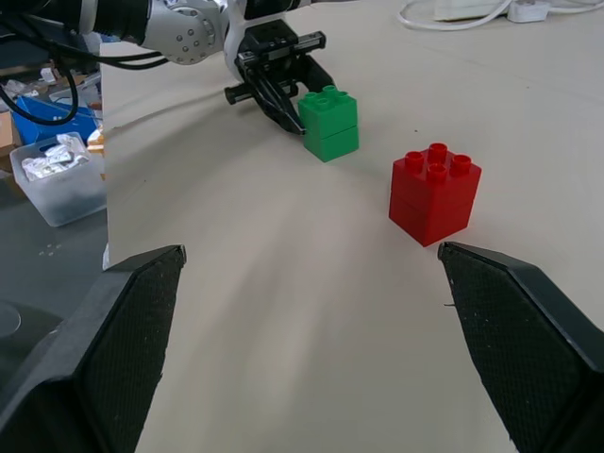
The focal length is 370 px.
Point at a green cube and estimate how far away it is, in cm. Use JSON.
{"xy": [327, 148], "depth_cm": 26.7}
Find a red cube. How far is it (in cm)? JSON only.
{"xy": [435, 181], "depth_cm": 17.6}
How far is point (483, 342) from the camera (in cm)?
8.1
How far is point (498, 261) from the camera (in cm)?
7.8
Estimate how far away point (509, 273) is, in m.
0.074
